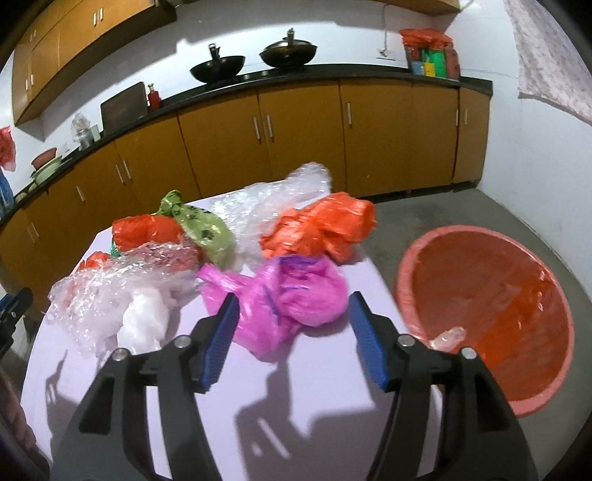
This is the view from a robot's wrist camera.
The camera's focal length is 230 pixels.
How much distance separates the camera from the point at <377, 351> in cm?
7.1 centimeters
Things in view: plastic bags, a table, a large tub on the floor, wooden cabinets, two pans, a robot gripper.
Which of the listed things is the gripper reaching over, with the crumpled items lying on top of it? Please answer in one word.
Table
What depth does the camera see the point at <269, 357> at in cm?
17.4 centimeters
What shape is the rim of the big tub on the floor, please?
Round
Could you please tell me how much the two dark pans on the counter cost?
I'm sorry, but the photo doesn't show what the pans cost.
